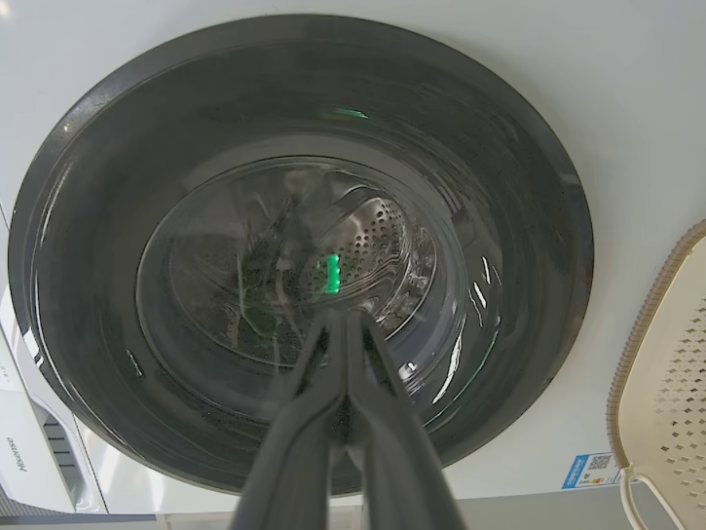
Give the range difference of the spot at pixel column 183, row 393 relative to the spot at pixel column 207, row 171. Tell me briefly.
The spot at pixel column 183, row 393 sits 10.0cm further back.

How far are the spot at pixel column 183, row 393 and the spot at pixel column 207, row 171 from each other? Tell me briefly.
Best guess: 22.3cm.

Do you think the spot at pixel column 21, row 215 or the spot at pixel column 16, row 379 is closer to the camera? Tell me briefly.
That would be the spot at pixel column 21, row 215.

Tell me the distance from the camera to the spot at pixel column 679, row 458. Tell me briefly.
The depth is 48.1cm.

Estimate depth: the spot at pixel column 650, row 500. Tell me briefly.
It's roughly 46.1cm from the lens.

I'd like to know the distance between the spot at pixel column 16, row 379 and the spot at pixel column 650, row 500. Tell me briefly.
It comes to 59.5cm.

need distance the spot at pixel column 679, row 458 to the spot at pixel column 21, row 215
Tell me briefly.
Somewhere around 60.5cm.

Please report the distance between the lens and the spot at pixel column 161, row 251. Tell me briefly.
The depth is 40.2cm.

